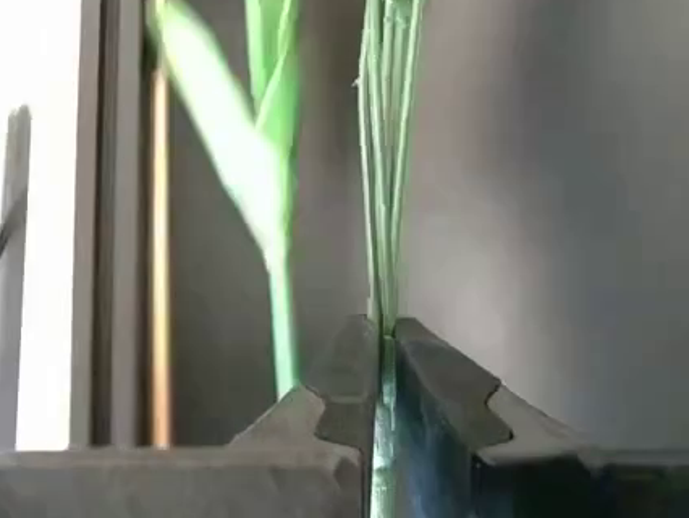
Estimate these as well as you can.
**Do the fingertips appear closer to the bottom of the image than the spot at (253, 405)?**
No.

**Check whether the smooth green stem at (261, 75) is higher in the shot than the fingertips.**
Yes.

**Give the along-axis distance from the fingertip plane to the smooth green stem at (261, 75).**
Roughly 86 millimetres.

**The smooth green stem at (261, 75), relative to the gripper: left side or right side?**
The smooth green stem at (261, 75)? left.

